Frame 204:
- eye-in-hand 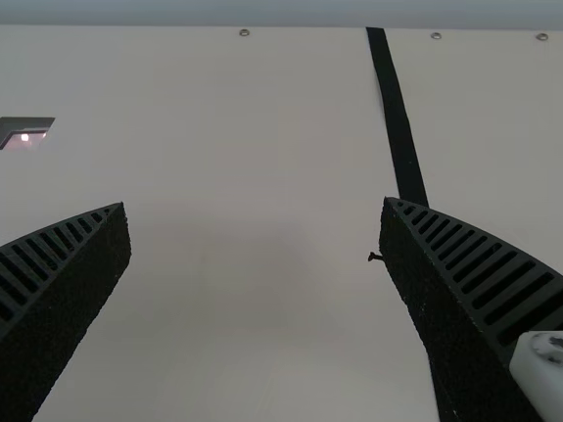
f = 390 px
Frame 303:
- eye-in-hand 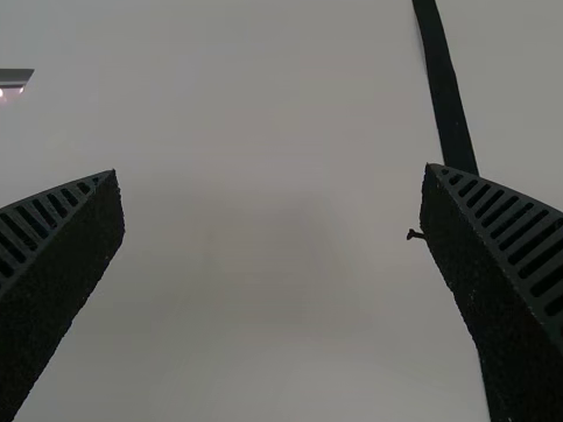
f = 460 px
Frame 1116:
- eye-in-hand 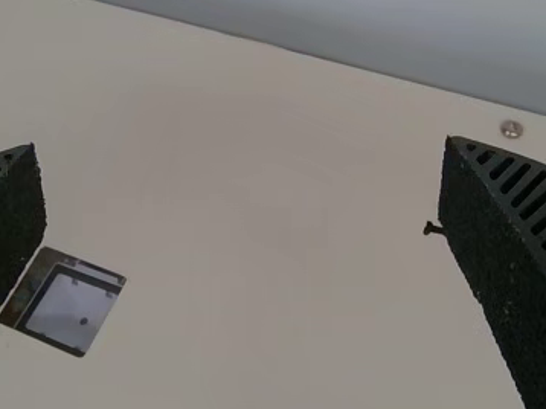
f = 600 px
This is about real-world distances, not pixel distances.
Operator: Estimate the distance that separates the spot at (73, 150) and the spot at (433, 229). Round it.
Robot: About 24 centimeters
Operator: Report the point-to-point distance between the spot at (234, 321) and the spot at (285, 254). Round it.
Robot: About 5 centimeters
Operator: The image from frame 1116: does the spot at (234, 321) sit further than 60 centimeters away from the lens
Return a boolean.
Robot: False
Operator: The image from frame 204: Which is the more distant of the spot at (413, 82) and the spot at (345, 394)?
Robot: The spot at (413, 82)
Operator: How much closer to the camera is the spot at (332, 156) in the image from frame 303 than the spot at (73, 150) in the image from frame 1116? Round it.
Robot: 7 centimeters
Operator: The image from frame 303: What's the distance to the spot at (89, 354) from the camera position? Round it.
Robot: About 27 centimeters
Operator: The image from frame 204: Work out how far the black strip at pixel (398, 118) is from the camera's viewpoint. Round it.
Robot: About 41 centimeters
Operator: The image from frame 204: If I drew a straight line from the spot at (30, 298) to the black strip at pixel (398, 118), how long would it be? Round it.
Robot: About 39 centimeters
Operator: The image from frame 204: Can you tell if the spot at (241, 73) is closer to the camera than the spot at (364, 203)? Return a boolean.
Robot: False
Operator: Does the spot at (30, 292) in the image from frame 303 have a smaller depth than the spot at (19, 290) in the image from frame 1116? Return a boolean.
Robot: True
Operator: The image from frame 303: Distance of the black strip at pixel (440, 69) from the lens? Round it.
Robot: About 40 centimeters
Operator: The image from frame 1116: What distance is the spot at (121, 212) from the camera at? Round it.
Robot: About 38 centimeters
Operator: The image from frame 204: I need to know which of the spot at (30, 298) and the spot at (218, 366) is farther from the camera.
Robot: The spot at (218, 366)
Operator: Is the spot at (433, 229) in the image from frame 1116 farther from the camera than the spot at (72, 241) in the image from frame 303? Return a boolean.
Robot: True
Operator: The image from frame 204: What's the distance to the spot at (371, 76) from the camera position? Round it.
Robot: About 46 centimeters
